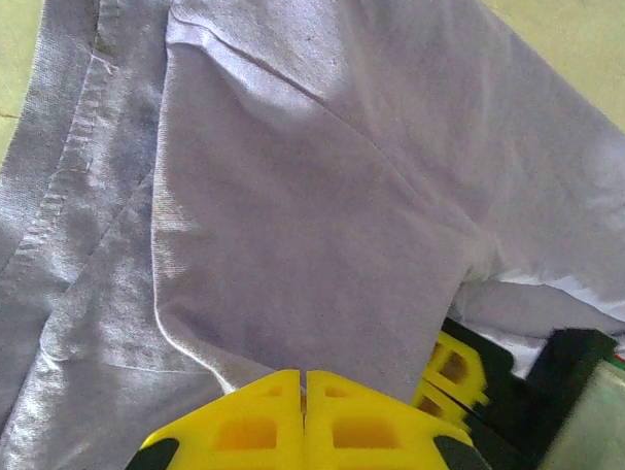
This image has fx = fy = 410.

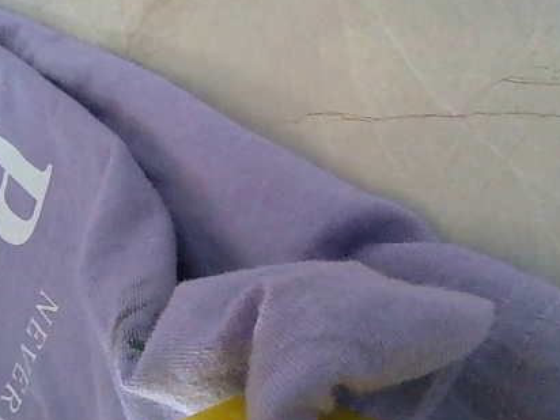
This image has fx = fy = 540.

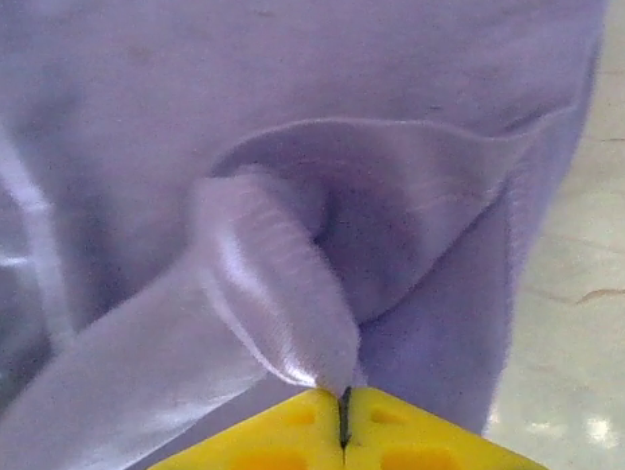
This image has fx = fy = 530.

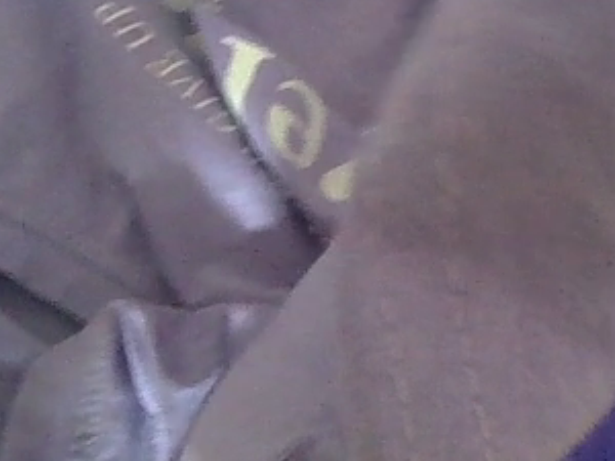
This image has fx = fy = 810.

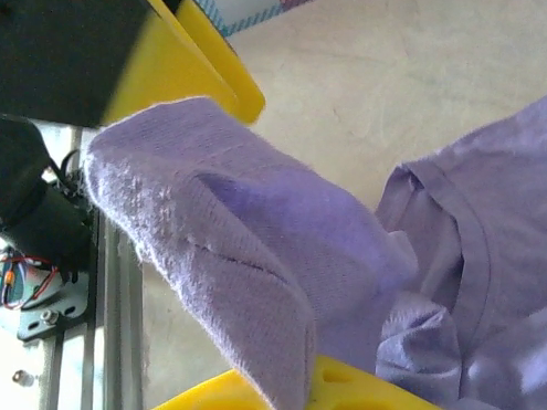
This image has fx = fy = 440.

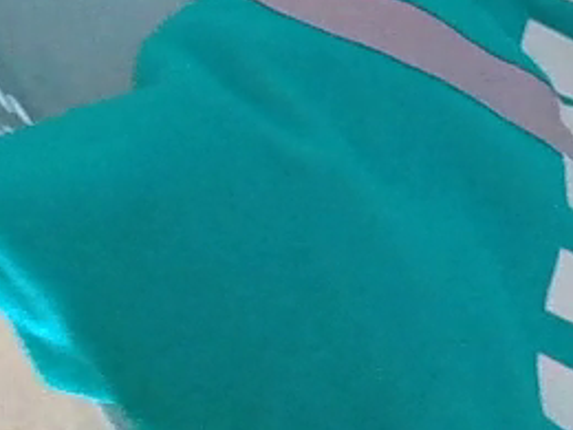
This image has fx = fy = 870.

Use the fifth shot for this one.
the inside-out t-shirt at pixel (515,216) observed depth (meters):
0.287
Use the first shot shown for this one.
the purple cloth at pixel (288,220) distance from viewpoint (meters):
0.171
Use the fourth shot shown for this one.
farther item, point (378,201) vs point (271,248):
point (271,248)
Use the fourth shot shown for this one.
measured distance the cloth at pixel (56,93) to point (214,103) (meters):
0.051
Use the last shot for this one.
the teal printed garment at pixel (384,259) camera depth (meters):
0.110
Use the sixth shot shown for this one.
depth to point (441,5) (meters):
0.134
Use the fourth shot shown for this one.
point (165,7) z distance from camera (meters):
0.291
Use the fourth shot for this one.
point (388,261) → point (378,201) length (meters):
0.006
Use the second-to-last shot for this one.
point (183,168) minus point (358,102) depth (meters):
-0.348
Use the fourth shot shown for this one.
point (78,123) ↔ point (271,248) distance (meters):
0.075
